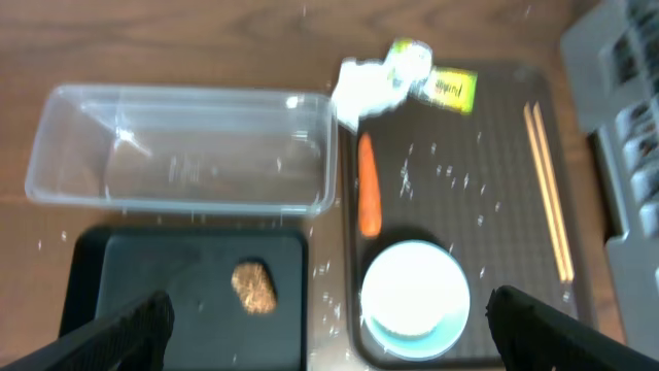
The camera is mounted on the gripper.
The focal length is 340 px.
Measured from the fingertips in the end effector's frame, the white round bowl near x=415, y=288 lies 0.101 m right, 0.217 m down and 0.238 m forward.
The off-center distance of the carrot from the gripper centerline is 0.046 m right.
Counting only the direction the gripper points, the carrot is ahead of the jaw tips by 0.306 m.
